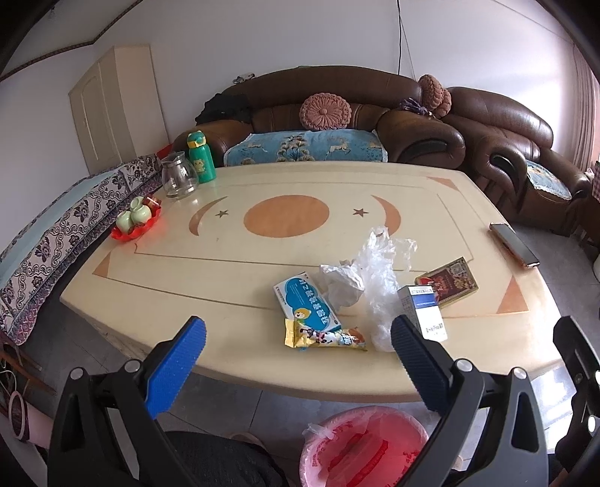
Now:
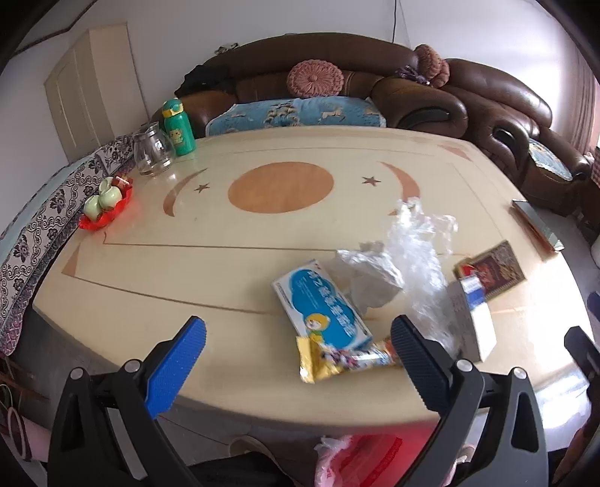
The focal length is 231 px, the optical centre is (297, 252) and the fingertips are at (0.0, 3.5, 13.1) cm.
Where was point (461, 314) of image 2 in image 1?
[408, 311]
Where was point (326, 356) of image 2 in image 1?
[303, 331]
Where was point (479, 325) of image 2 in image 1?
[424, 320]
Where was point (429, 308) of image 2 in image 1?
[382, 305]
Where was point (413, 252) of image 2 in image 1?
[374, 265]
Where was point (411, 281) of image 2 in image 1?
[370, 286]
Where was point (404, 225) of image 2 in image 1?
[371, 247]
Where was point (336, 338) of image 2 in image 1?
[314, 324]
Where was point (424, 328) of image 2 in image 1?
[379, 320]
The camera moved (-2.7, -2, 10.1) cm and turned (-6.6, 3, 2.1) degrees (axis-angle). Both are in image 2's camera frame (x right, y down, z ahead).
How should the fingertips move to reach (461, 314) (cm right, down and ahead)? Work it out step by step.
Same point in image 1: (408, 311)
Lens distortion: too large to triangulate
Depth by eye ≈ 17.3 cm
Right of the camera ≈ 15.6 cm
Down from the camera ≈ 5.9 cm
From the fingertips = (right, down, depth) - fingertips = (15.6, 5.9, 17.3) - (0.0, 3.5, 13.1) = (15.6, 2.4, 4.2) cm
Would the fingertips close on that exact spot? no
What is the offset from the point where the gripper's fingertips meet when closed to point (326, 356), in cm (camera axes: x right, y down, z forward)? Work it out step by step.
Same point in image 1: (303, 331)
Lens distortion: small
With the camera's turn undone = (303, 331) rotated by (6.6, -3, -2.1) degrees = (293, 302)
Disparity in y = 302 - 356 = -54 px
Pixels from centre = 302 - 252 = 50 px
Depth = (focal length × move down - pixels from centre × move ahead) / disparity = (231 × (-2) - 50 × 10.1) / (-54) = (-462 - 505) / (-54) = -967 / (-54) = 17.9 cm
Right of the camera ≈ 2.4 cm
Down from the camera ≈ 8.7 cm
From the fingertips = (right, down, depth) - fingertips = (2.4, 8.7, 17.9) - (0.0, 3.5, 13.1) = (2.4, 5.2, 4.8) cm
Would the fingertips close on that exact spot? no
